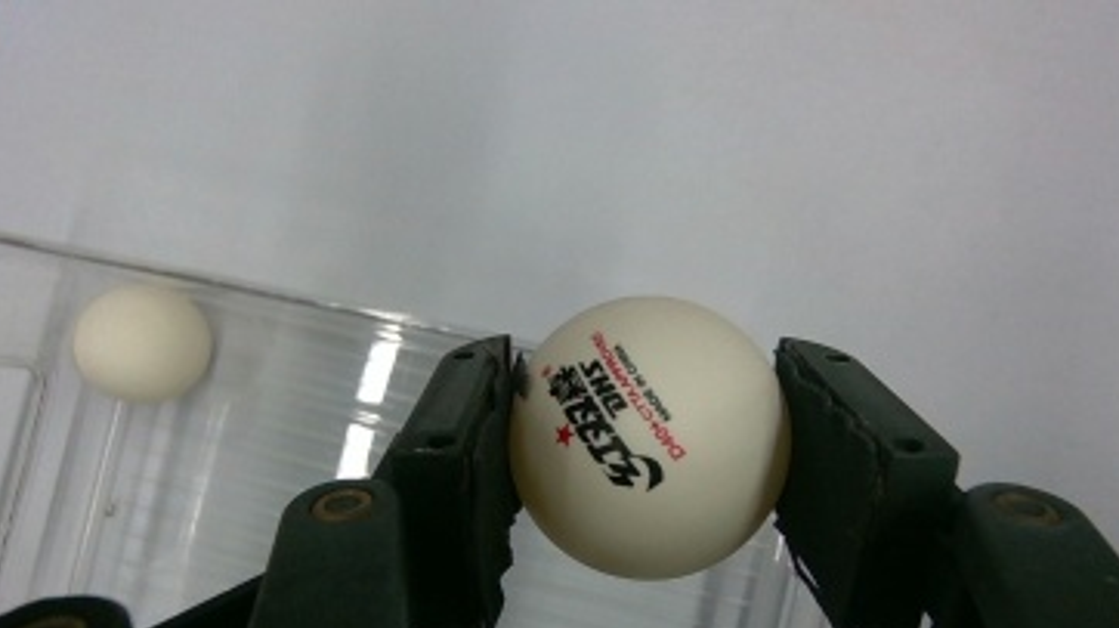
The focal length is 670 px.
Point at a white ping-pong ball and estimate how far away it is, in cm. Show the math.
Position in the image: (140, 344)
Opposite edges: (143, 286), (143, 400)
Span in the image = 400 − 286 = 114 px
Real span ≈ 3.7 cm
Depth = focal length × real span / span in the image = 670 × 3.7 / 114 = 21.7 cm
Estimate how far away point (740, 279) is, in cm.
23.7
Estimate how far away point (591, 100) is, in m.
0.242
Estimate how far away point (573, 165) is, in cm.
24.2
